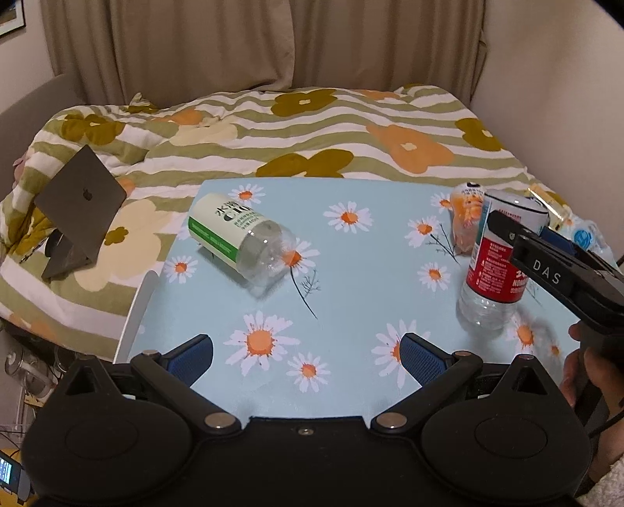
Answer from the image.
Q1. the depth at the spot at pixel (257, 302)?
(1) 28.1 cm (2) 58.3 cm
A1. 1

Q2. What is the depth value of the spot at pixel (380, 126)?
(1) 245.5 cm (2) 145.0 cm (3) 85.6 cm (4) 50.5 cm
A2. 3

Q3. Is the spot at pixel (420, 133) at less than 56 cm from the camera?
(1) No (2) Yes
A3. 1

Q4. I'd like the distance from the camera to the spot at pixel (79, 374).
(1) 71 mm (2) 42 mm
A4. 1

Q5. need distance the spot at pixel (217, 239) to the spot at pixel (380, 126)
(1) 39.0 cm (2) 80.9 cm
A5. 2

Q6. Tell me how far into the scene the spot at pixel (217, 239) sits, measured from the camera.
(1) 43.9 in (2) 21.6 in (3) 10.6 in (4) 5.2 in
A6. 3

